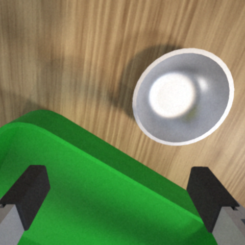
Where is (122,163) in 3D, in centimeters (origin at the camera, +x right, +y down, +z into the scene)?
(-0.1, 4.1, 15.3)

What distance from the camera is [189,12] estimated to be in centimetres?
12.4

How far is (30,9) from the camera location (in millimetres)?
123

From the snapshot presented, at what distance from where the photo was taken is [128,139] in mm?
167

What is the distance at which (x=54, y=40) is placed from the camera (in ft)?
0.432

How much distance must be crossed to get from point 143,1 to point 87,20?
4.7 cm

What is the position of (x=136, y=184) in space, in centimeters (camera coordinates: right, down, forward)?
(1.3, 5.9, 14.3)

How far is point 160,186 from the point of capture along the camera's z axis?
0.533 ft

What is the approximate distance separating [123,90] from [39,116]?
0.269ft

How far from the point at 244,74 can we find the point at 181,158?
101 mm

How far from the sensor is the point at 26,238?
22.8 centimetres

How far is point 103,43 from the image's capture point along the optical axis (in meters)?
0.132

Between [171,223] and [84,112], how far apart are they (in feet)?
0.627

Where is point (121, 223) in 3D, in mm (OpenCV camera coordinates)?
(-2, 141, 212)

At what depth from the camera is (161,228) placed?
0.214 m

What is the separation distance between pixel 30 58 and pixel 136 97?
0.104m

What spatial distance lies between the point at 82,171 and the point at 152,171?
0.082 meters

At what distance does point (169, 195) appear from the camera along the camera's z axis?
15.8 cm
